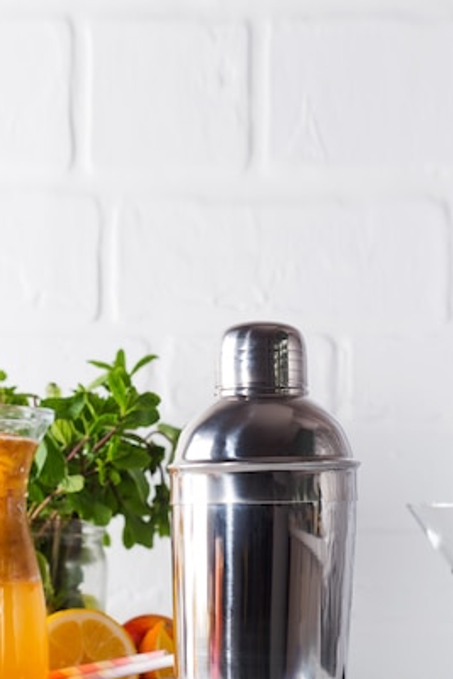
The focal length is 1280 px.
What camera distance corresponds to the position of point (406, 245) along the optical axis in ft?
4.32

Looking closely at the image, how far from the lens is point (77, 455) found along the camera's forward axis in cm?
116

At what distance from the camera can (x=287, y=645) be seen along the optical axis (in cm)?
74

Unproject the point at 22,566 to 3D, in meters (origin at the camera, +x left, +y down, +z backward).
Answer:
(0.16, 0.18, -1.00)

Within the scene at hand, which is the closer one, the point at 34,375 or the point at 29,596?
the point at 29,596

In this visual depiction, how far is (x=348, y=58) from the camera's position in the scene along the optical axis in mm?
1341

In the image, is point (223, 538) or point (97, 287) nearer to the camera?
point (223, 538)

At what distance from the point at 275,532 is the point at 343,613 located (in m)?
0.08

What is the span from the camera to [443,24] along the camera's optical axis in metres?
1.34

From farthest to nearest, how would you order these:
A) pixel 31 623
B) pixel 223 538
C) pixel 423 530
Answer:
pixel 423 530, pixel 31 623, pixel 223 538

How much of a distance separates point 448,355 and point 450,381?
26mm

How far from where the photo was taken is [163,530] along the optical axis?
1.20m

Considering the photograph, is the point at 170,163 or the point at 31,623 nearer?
the point at 31,623

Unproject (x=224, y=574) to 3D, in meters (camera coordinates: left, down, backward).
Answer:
(0.00, 0.14, -0.74)

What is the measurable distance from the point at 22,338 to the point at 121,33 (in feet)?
1.11

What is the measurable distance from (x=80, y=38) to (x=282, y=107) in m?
0.23

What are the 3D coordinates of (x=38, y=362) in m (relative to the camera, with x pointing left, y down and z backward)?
(0.19, 0.02, -1.32)

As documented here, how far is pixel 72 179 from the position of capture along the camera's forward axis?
1348 millimetres

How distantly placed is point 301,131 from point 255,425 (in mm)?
651

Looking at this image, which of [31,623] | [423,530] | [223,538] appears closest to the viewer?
[223,538]

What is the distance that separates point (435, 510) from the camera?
3.53 ft

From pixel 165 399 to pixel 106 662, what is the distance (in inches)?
13.0

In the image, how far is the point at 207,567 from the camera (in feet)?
2.45
